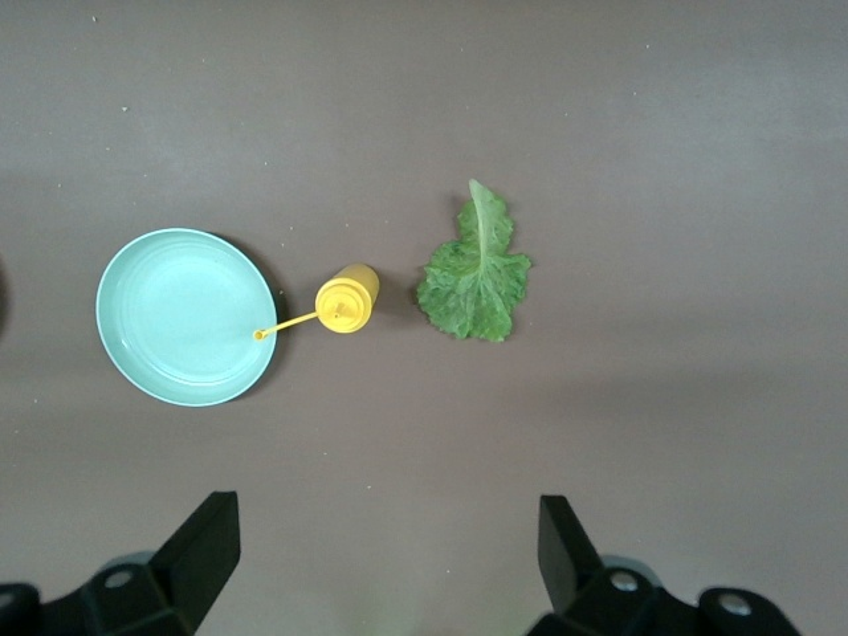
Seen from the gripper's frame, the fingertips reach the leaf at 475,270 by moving 0.065 meters right, 0.067 meters up and 0.390 meters forward.
